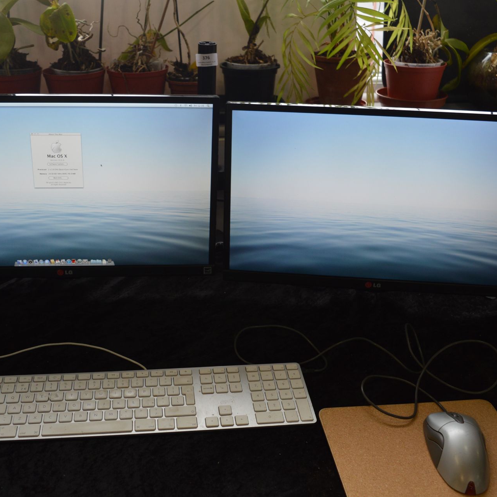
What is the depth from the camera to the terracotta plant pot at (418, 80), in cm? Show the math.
Edges: (384, 64), (445, 66)
Real size across the line of sight ~ 14.7 cm
Apparent size = sqrt((445 - 384)**2 + (66 - 64)**2) = 61 px
Focal length ~ 540 px
Depth = focal length * real size / apparent size = 540 * 14.7 / 61 = 130.1 cm
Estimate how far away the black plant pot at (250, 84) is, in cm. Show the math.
Edges: (220, 66), (279, 66)
Real size across the line of sight ~ 14.1 cm
Apparent size = 279 - 220 = 59 px
Depth = focal length * real size / apparent size = 540 * 14.1 / 59 = 129.1 cm
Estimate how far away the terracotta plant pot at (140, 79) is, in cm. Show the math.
Edges: (109, 81), (165, 81)
Real size across the line of sight ~ 13.4 cm
Apparent size = 165 - 109 = 56 px
Depth = focal length * real size / apparent size = 540 * 13.4 / 56 = 129.2 cm
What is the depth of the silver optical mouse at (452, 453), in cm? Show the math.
Edges: (450, 412), (467, 494)
Real size across the line of sight ~ 11.2 cm
Apparent size = sqrt((467 - 450)**2 + (494 - 412)**2) = 84 px
Depth = focal length * real size / apparent size = 540 * 11.2 / 84 = 72.0 cm
